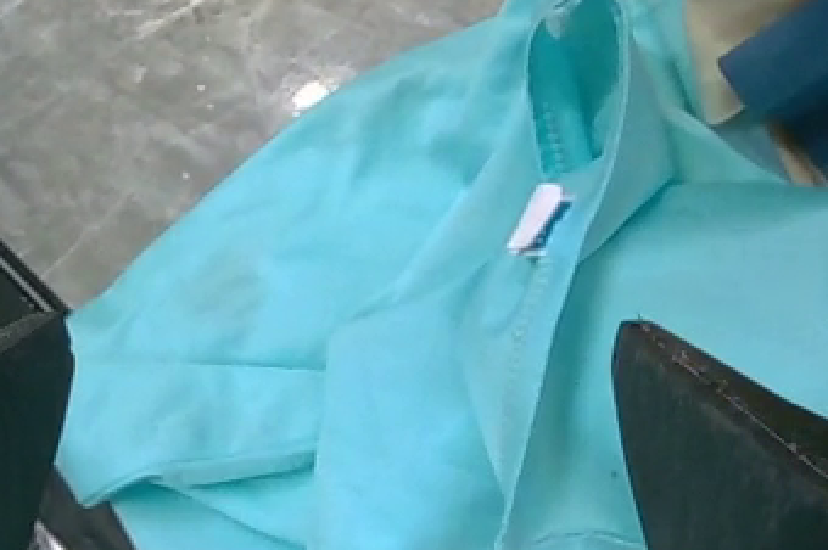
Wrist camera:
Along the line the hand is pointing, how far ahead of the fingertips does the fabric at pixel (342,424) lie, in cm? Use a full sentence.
The fabric at pixel (342,424) lies ahead of the gripper tips, along the gripper axis, by 8.5 cm.
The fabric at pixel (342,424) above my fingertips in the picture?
No.
